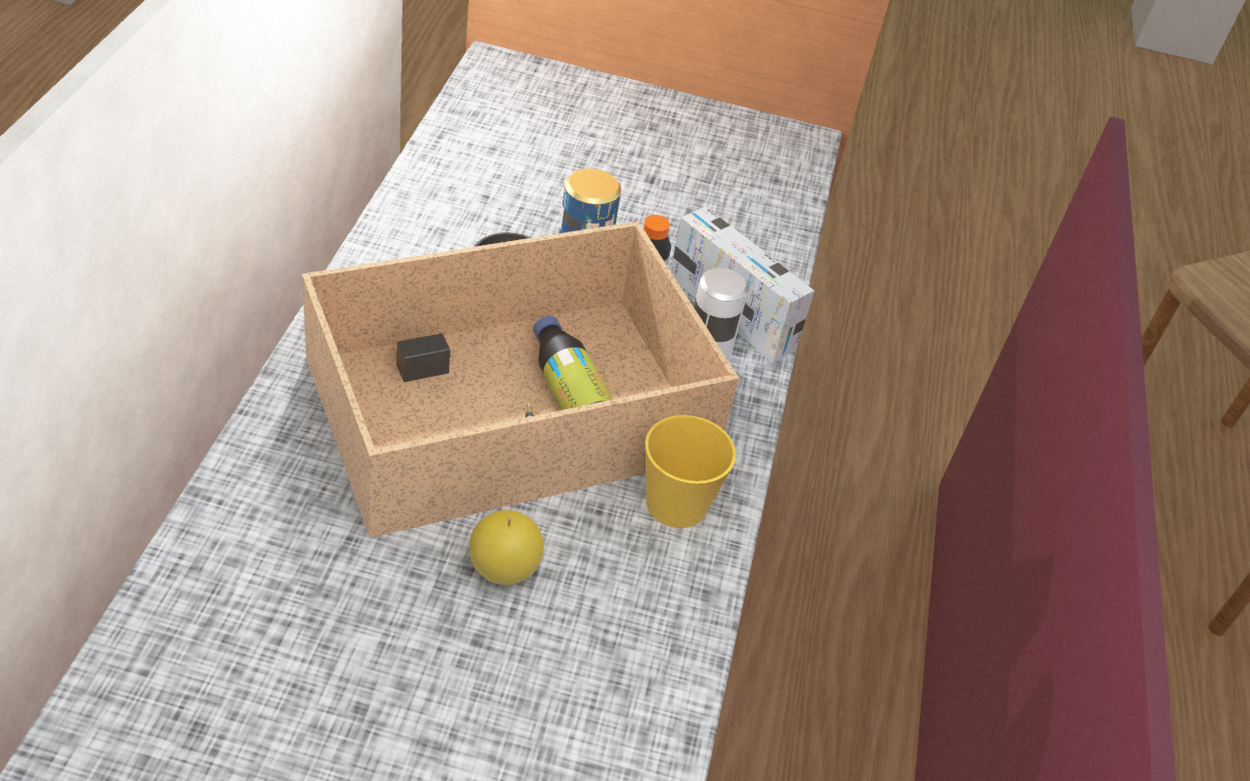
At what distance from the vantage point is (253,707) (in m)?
1.137

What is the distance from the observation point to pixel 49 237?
1.153m

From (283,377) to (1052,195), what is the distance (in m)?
2.182

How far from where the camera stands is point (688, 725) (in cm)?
118.2

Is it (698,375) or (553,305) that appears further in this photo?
(553,305)

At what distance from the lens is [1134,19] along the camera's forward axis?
3721 mm

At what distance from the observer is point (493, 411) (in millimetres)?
1416

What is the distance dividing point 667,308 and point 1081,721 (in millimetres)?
596

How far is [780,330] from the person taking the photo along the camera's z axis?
4.917ft

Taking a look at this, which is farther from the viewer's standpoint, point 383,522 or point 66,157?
point 383,522

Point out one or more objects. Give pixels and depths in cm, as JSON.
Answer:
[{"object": "box", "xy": [766, 278], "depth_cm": 149.2}, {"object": "bottle", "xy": [567, 366], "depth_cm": 140.6}]

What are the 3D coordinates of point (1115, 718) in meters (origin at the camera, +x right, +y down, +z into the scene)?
(0.444, 0.296, 1.194)

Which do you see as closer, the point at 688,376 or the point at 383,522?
the point at 383,522

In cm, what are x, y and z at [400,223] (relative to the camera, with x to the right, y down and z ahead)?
(-27.6, -20.6, 162.3)

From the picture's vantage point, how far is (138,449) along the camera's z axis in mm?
1447

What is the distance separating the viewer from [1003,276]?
282.1cm

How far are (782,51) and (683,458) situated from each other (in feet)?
2.427

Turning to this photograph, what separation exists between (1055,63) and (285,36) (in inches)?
99.70
